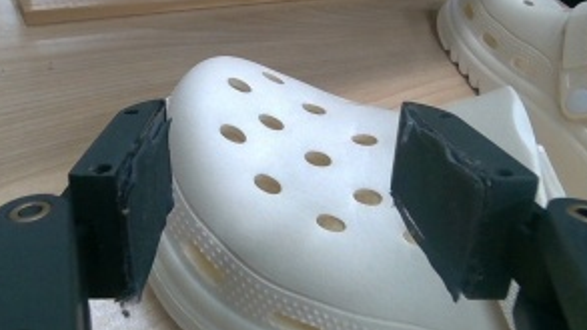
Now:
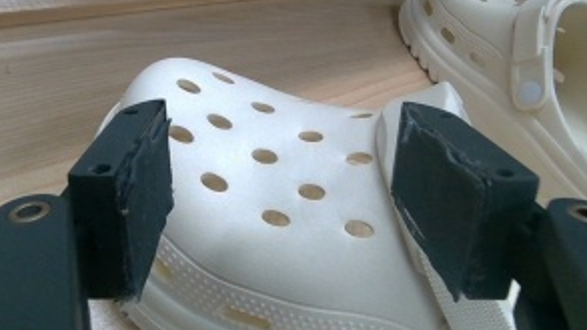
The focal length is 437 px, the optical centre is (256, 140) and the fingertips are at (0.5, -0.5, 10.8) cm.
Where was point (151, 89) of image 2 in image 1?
[200, 86]
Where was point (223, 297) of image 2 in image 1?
[274, 302]
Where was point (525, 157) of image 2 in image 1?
[573, 166]
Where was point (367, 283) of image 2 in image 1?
[423, 292]
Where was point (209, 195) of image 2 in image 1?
[262, 196]
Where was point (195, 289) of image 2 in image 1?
[245, 293]
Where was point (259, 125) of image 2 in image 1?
[311, 126]
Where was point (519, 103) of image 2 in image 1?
[569, 111]
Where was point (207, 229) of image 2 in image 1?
[259, 231]
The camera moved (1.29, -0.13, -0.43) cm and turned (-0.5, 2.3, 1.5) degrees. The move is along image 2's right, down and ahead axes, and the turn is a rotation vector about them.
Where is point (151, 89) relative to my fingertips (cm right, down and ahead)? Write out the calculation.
Same point in image 1: (200, 86)
Lens distortion: small
Corrected for the turn = (200, 86) rotated by (0.5, -2.3, -1.5) degrees = (181, 84)
Parallax in x = 181 - 151 = 30 px
Pixels from centre = 181 - 256 = -75 px
Depth = (focal length × move right - pixels from centre × move ahead) / parallax = (437 × 1.29 - (-75) × (-0.43)) / 30 = (563.73 - 32.25) / 30 = 531.48 / 30 = 17.7 cm
Right of the camera = (x - centre x) × depth / focal length = (151 - 256) × 17.7 / 437 = -4.3 cm
Down from the camera = (y - centre y) × depth / focal length = (89 - 140) × 17.7 / 437 = -2.1 cm
From the fingertips = (right, down, depth) - fingertips = (-4.3, -2.1, 17.7) - (0.5, -0.5, 10.8) = (-4.8, -1.6, 6.9) cm
If I closed now, would that point be between the fingertips? no
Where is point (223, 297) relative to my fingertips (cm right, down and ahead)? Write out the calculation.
Same point in image 1: (274, 302)
Lens distortion: small
Corrected for the turn = (274, 302) rotated by (0.5, -2.3, -1.5) degrees = (261, 297)
Parallax in x = 261 - 223 = 38 px
Pixels from centre = 261 - 256 = 5 px
Depth = (focal length × move right - pixels from centre × move ahead) / parallax = (437 × 1.29 - 5 × (-0.43)) / 38 = (563.73 - (-2.15)) / 38 = 565.88 / 38 = 14.9 cm
Right of the camera = (x - centre x) × depth / focal length = (223 - 256) × 14.9 / 437 = -1.1 cm
Down from the camera = (y - centre y) × depth / focal length = (297 - 140) × 14.9 / 437 = 5.4 cm
From the fingertips = (right, down, depth) - fingertips = (-1.1, 5.4, 14.9) - (0.5, -0.5, 10.8) = (-1.6, 5.9, 4.1) cm
If I closed now, would that point be between the fingertips? no
